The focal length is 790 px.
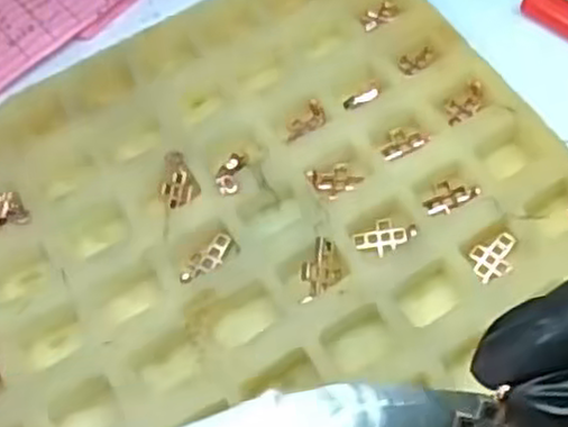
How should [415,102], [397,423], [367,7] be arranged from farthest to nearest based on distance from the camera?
[367,7]
[415,102]
[397,423]

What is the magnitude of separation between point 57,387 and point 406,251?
0.107 metres

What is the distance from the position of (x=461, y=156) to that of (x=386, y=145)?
0.029 metres

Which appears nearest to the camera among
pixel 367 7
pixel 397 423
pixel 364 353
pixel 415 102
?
pixel 397 423

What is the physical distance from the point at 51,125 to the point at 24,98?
0.016 metres

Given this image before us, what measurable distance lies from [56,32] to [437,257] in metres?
0.174

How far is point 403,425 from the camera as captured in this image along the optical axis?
164 millimetres

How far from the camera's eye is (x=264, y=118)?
275 millimetres

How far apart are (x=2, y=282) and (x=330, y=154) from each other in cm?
11.1

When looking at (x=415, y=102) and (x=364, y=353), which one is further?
(x=415, y=102)

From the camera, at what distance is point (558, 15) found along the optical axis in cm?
28.6

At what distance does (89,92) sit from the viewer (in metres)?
0.289

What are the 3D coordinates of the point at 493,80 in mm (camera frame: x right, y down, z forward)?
(72, -46, 266)

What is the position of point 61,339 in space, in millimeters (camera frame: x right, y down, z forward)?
(-68, 39, 261)

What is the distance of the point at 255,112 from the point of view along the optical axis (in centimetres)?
27.8

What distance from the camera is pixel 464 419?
161 mm

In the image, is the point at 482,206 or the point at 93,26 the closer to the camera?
the point at 482,206

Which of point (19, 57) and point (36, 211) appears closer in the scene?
point (36, 211)

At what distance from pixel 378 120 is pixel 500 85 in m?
0.044

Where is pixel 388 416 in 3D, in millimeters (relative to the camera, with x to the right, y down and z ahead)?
(22, 41, 164)

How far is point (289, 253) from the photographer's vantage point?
246mm

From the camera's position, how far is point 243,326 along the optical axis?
0.819 feet

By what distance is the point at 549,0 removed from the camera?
0.288 m
